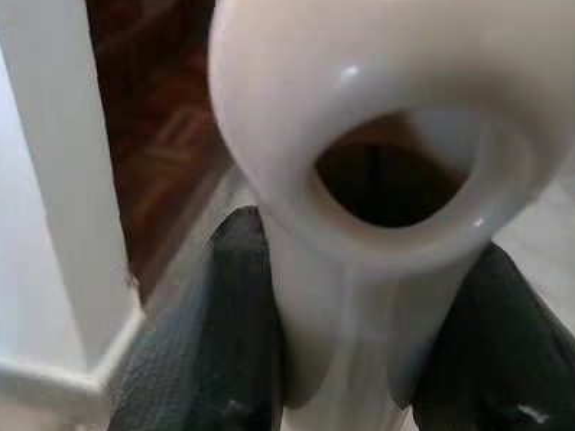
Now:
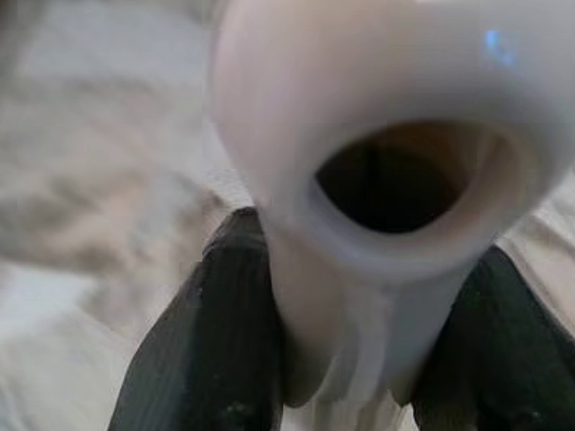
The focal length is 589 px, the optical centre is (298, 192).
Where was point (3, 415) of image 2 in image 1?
out of view
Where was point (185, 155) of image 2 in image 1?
hidden
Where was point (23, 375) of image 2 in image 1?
out of view
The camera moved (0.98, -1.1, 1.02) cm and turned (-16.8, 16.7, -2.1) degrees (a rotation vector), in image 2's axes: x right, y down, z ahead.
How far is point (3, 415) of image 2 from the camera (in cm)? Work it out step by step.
In image 1: out of view, so can't triangulate
Depth by eye ≈ 75.7 cm
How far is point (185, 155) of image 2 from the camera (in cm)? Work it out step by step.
In image 1: hidden, so can't triangulate
Depth by eye ≈ 107.0 cm
